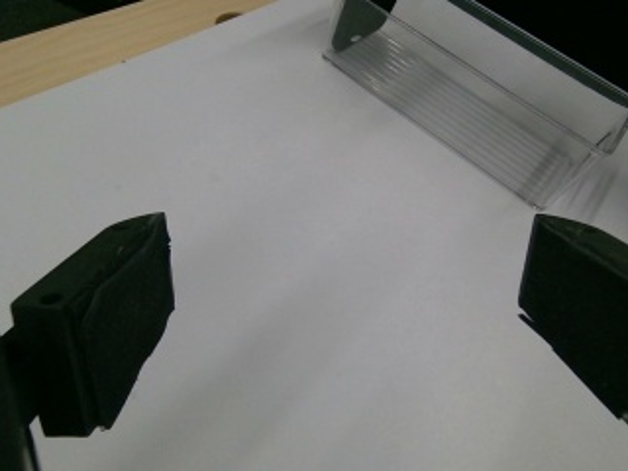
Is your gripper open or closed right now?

My gripper is open, with its two fingers spread wide apart.

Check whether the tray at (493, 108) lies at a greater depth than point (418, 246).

Yep.

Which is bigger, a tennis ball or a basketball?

A basketball is bigger than a tennis ball.

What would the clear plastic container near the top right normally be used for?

It would normally be used for holding or storing small items.

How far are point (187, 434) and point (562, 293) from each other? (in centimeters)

19.2

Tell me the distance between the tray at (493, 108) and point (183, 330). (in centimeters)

35.4

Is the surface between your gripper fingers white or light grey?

Yes, the surface between my gripper fingers is a plain whitish grey.

